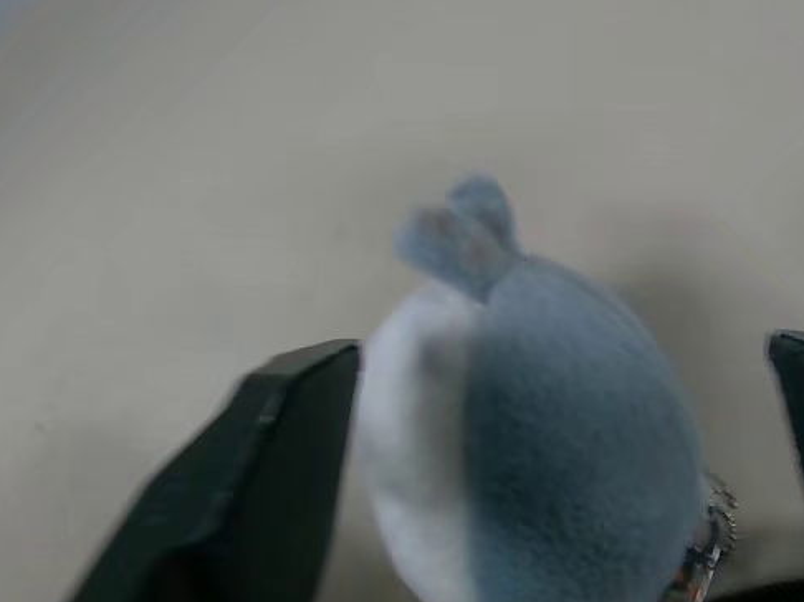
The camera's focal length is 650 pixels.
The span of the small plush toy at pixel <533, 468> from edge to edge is 6.5 cm.
